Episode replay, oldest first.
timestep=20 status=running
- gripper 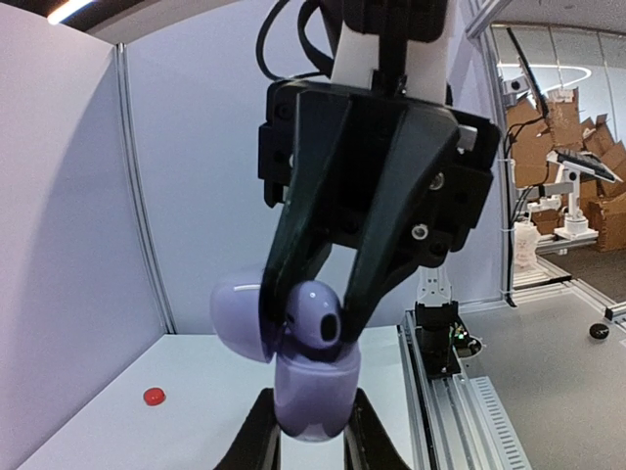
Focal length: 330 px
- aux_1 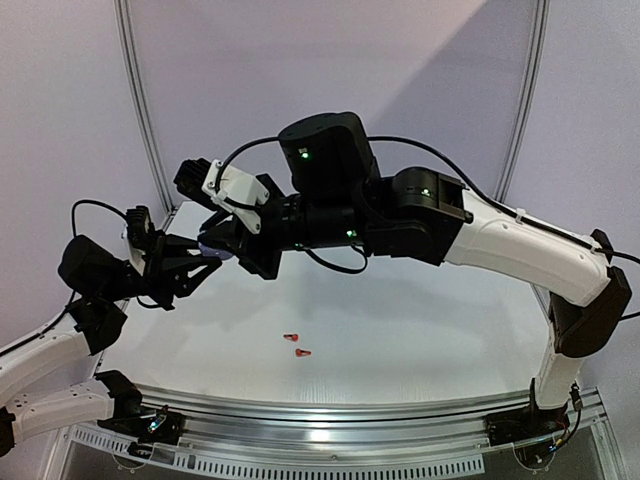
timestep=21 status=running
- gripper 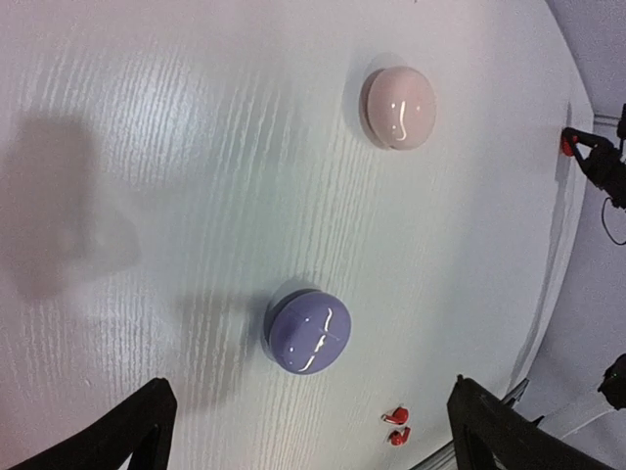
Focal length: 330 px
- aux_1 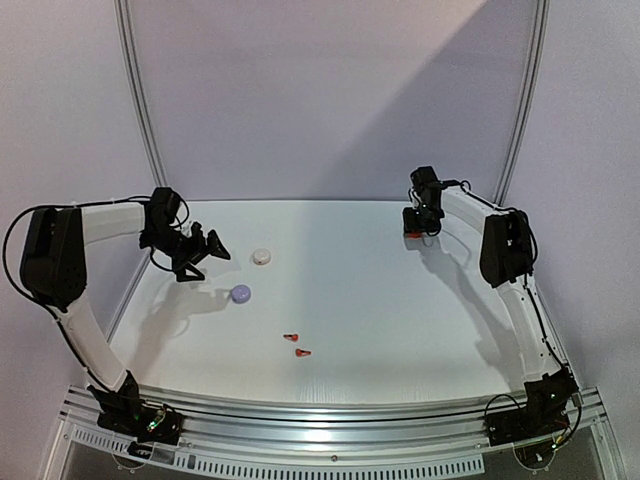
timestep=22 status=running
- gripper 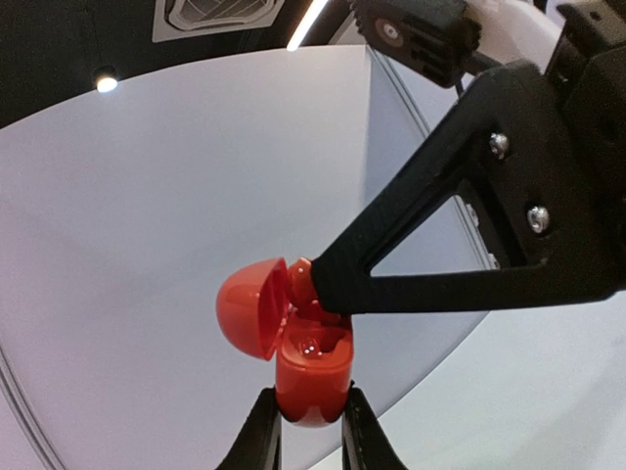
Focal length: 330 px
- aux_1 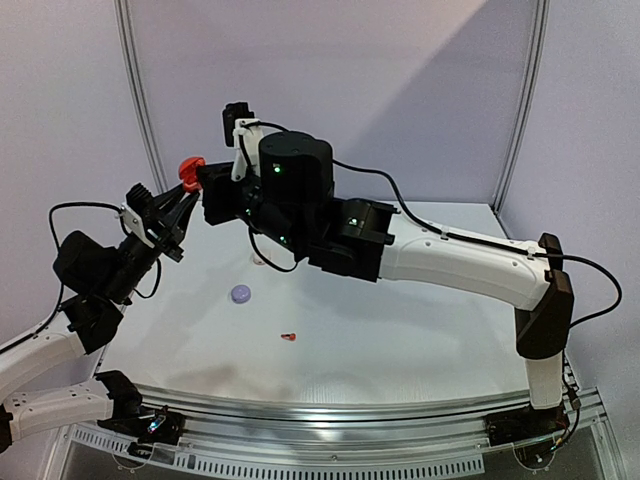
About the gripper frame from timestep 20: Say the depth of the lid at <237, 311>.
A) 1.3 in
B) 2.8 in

B) 2.8 in

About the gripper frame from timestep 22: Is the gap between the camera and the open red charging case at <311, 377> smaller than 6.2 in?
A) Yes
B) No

A) Yes

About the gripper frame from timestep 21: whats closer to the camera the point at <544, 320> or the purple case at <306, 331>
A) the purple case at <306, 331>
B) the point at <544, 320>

A) the purple case at <306, 331>

